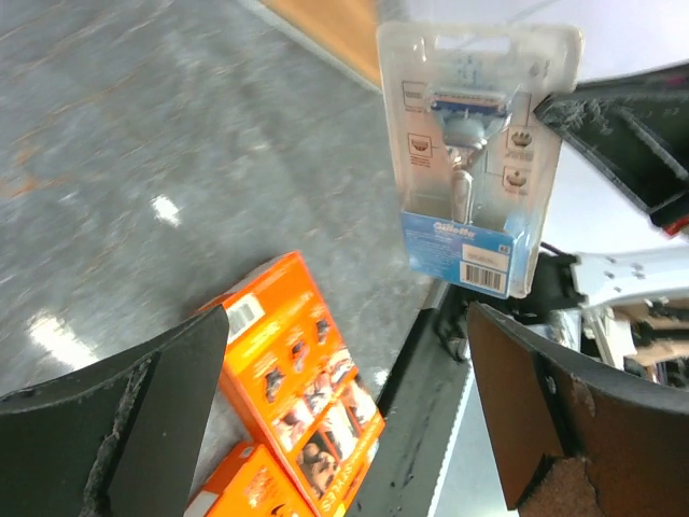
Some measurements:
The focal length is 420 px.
After flipping this image so top swaps with bottom, is the Gillette blister pack on the right or left? right
In a left-right mirrored copy of this photo, which side shows the Gillette blister pack, left or right? left
